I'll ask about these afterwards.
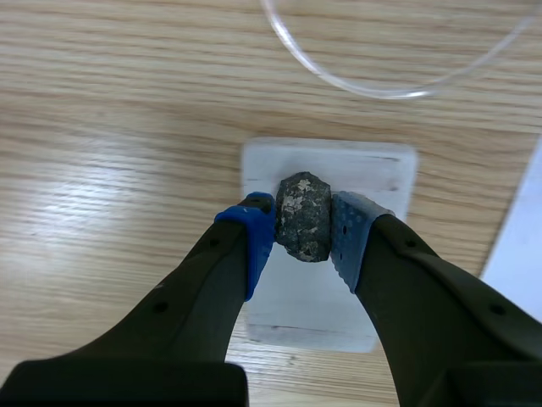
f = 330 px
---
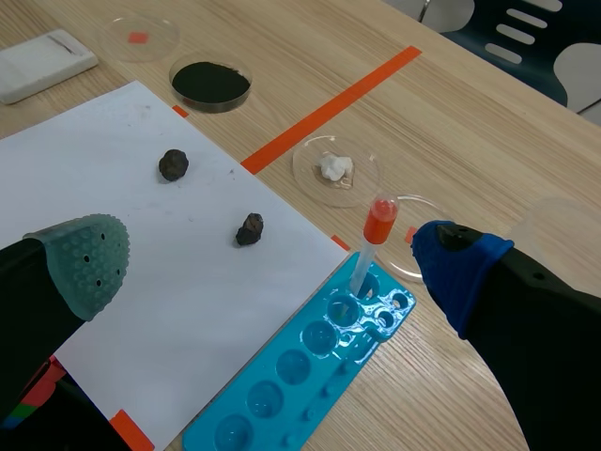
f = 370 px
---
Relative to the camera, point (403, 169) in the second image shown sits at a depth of 15.1 inches.
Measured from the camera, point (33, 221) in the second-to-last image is 6.2 inches away.
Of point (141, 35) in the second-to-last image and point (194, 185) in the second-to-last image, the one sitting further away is point (194, 185) in the second-to-last image.
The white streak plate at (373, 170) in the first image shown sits 4.5 inches from the camera.
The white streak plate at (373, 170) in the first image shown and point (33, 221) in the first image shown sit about 6.2 inches from each other.
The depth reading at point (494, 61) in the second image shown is 40.7 inches.
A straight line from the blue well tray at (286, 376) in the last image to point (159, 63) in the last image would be 14.2 inches long.
